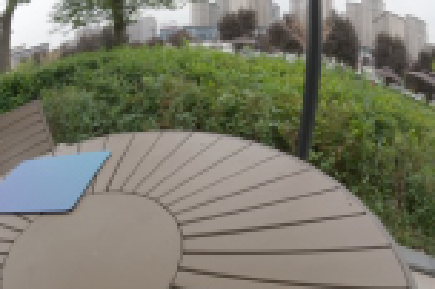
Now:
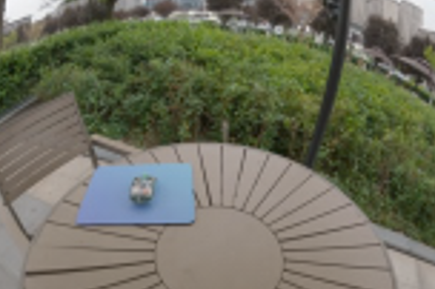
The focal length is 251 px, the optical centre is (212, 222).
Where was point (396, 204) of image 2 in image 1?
[415, 218]
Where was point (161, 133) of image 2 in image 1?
hidden
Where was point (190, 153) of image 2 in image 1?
[120, 140]
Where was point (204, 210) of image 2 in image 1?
[95, 196]
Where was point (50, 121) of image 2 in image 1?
[15, 128]
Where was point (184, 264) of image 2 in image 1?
[31, 260]
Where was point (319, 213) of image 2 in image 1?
[274, 198]
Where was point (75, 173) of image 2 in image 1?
hidden
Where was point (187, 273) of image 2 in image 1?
[28, 271]
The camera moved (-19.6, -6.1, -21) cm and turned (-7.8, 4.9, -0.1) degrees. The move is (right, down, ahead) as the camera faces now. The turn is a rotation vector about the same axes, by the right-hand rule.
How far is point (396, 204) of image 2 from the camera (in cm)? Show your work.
Match in image 1: (415, 218)
Lens distortion: too large to triangulate
Depth: about 165.0 cm
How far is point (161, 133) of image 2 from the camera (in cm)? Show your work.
Match in image 1: hidden, so can't triangulate
Depth: about 201.4 cm
